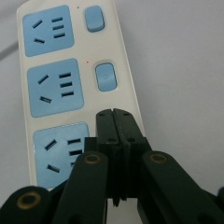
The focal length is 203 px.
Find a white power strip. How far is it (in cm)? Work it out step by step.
Pixel: (76, 84)
Endpoints: (23, 95), (133, 85)
Apparent size = √((133 − 23)² + (95 − 85)²) = 110 px
Real size ≈ 7.0 cm
Depth = focal length × real size / apparent size = 203 × 7.0 / 110 = 12.9 cm
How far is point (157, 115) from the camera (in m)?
0.15
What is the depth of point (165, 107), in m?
0.15
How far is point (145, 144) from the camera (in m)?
0.08
